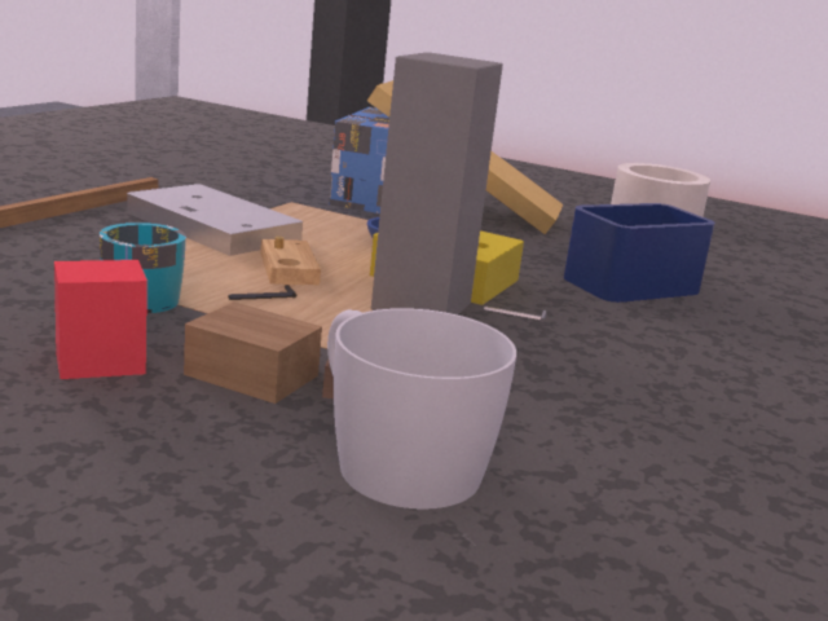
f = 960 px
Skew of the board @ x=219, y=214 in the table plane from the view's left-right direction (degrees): 41
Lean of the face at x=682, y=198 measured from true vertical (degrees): 0
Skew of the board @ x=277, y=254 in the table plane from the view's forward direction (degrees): 16
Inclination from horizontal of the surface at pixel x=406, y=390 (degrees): 89
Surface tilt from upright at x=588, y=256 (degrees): 0
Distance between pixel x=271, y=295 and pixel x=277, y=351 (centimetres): 16.9
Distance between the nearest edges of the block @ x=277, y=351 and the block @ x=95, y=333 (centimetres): 2.1
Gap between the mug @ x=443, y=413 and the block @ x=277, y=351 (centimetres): 2.2
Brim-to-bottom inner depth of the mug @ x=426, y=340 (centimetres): 6.6
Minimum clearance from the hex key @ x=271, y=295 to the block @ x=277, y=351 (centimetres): 8.5
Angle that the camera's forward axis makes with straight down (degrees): 70
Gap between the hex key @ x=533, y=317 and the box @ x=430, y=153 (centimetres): 1.2
